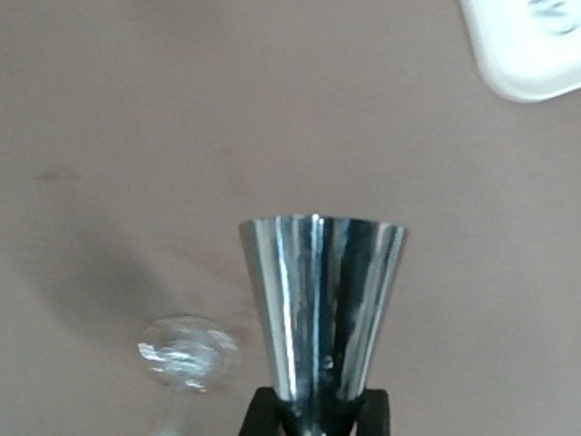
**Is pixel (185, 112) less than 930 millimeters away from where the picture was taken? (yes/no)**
Yes.

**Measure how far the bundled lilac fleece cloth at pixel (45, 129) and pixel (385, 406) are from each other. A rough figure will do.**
Not in the image.

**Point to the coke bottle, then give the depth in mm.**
Not in frame.

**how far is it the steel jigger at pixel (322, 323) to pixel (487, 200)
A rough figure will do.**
292 millimeters.

